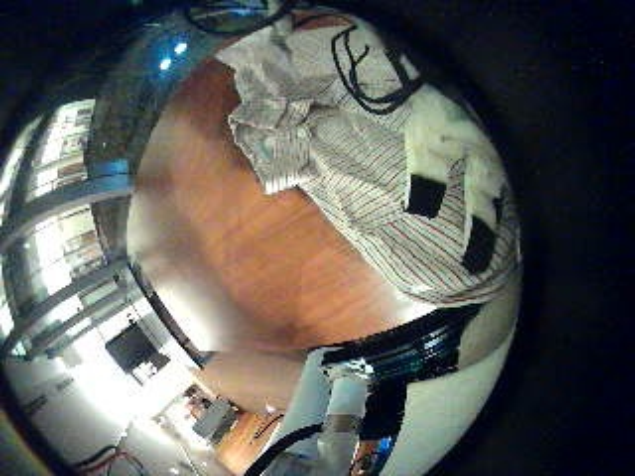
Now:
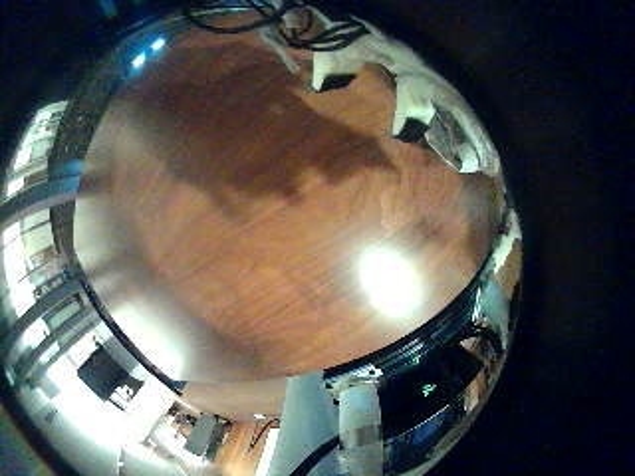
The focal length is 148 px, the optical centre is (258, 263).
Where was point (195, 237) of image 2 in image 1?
[229, 239]
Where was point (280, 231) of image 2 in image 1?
[279, 240]
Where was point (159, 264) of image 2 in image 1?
[204, 255]
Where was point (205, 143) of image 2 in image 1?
[234, 182]
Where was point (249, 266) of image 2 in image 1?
[260, 260]
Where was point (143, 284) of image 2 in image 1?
[190, 268]
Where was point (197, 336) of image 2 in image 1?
[225, 308]
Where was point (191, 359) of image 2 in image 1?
[217, 329]
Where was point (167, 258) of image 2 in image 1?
[210, 251]
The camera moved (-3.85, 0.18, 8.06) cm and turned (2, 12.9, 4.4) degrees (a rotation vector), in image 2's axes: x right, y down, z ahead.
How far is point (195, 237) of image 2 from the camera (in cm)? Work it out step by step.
Same point in image 1: (229, 239)
Lens distortion: small
Corrected for the turn = (229, 239) rotated by (-2, -12.9, -4.4) degrees = (191, 246)
Disparity in y = 246 - 237 = 9 px, too small to triangulate
Depth by eye ≈ 14.5 cm
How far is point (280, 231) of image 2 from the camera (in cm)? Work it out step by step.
Same point in image 1: (279, 240)
Lens distortion: small
Corrected for the turn = (279, 240) rotated by (-2, -12.9, -4.4) degrees = (244, 245)
Disparity in x = 244 - 280 = -36 px
Pixels from centre = 244 - 258 = -14 px
Depth = (focal length * move right - pixels from centre * move ahead) / disparity = (148 * (-3.85) - (-14) * 8.06) / (-36) = (-569.8 - (-112.84)) / (-36) = -456.96 / (-36) = 12.7 cm
